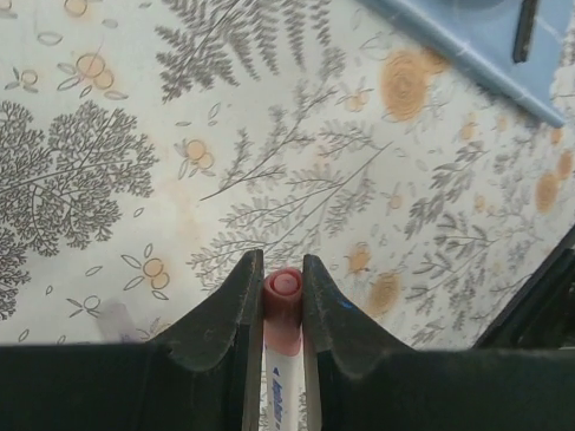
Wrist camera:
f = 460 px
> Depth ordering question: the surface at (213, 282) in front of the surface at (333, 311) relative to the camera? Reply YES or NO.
NO
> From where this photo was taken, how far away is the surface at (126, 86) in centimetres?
~20.5 cm
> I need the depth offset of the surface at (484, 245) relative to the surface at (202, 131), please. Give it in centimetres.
~15.8 cm
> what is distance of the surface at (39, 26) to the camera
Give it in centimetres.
~18.2 cm
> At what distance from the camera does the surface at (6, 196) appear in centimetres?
~18.5 cm
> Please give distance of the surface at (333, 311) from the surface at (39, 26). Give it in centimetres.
~16.8 cm
